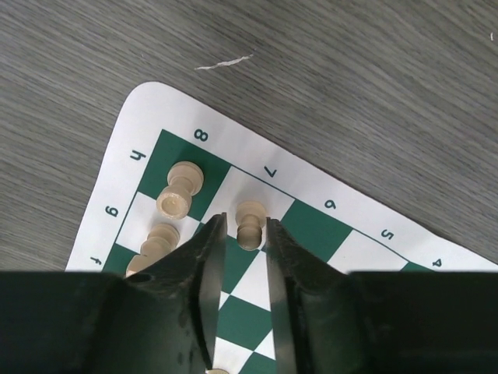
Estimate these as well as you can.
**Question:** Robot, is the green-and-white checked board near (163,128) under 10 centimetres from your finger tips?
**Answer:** yes

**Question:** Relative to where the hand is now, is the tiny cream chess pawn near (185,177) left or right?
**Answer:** left

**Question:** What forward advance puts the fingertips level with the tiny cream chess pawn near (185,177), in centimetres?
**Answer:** 1.2

